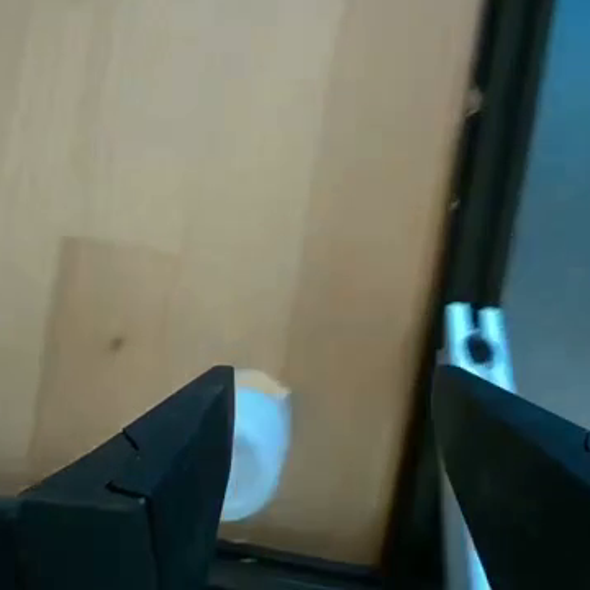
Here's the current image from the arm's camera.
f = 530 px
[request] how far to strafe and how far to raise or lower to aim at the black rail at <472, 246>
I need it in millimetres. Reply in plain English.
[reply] 61 millimetres right and 6 millimetres up in the end effector's frame.
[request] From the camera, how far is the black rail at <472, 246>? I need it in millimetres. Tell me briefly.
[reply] Maybe 199 millimetres.
